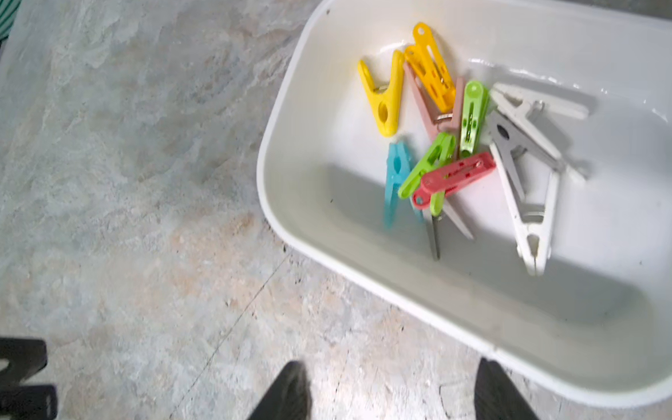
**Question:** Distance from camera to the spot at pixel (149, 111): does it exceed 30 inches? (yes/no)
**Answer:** No

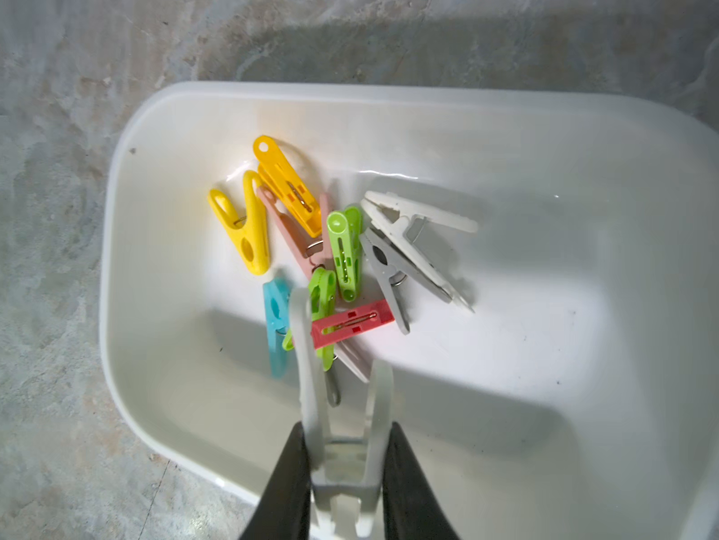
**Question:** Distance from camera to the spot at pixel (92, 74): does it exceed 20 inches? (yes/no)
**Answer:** No

